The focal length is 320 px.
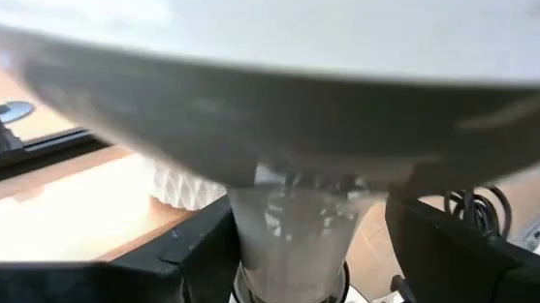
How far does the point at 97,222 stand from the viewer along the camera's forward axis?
238 mm

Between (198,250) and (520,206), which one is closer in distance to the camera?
(198,250)

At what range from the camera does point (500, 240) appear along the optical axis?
68 millimetres

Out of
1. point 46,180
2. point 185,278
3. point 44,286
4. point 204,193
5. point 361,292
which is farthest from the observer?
point 46,180

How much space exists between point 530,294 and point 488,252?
1.3 cm

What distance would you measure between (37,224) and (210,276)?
23.1cm

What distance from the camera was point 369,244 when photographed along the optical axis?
214mm

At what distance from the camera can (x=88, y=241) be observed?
0.22 metres

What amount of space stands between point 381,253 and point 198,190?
134mm

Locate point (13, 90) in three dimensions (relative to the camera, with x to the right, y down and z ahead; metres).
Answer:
(-0.394, -0.094, 0.490)

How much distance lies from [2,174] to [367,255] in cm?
31.5

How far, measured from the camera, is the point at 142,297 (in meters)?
0.05

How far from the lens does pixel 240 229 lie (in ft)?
0.27

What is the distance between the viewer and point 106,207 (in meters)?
0.25

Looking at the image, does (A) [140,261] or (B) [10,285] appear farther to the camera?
(A) [140,261]

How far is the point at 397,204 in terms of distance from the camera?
0.309 feet

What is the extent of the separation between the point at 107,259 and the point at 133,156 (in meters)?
0.13

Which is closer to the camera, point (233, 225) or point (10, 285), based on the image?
point (10, 285)

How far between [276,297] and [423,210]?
0.162 ft

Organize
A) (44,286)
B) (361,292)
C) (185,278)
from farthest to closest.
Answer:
(361,292) > (185,278) > (44,286)

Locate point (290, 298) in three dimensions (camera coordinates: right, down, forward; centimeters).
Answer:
(0.6, 4.4, 9.3)

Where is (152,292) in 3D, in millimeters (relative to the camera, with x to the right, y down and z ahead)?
(-18, 22, 48)

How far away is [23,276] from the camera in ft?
0.12
